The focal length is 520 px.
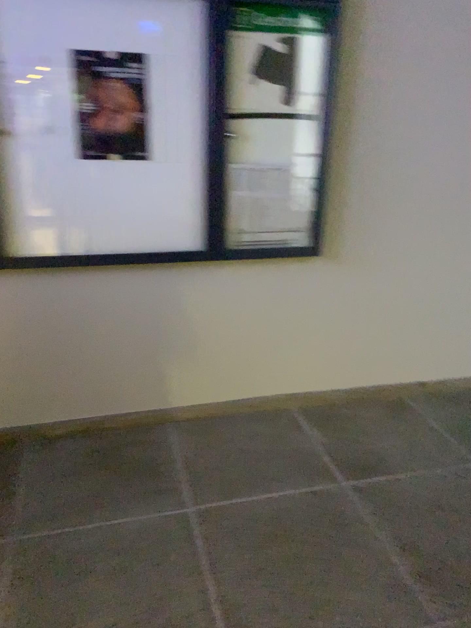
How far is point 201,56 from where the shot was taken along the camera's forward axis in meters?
2.17

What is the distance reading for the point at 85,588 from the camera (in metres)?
1.74

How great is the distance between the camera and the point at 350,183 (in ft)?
8.43

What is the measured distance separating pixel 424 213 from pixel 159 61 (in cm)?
153

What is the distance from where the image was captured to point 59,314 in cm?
240

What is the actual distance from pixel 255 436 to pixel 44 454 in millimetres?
1005

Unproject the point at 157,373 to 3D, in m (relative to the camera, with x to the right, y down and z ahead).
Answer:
(-0.39, 0.33, 2.64)

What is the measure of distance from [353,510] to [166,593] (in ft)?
2.68

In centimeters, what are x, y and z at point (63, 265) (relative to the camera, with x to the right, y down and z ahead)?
(-76, -19, 230)

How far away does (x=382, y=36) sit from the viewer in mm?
2369

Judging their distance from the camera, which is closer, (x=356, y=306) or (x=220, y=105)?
(x=220, y=105)

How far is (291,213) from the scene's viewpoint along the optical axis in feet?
8.24

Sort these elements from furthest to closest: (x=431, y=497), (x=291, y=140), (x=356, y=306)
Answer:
1. (x=356, y=306)
2. (x=291, y=140)
3. (x=431, y=497)

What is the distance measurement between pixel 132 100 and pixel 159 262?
2.33 feet

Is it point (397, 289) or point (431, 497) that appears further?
point (397, 289)

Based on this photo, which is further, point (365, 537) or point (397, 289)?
point (397, 289)

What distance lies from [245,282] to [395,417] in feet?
3.59

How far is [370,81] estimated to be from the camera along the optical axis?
2.42 metres

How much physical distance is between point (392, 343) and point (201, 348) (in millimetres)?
1121

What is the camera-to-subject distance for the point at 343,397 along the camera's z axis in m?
2.94

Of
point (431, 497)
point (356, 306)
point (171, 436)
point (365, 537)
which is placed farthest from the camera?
point (356, 306)

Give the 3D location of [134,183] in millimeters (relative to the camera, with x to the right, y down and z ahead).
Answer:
(-440, -544, 2293)

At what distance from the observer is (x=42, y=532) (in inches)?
77.6
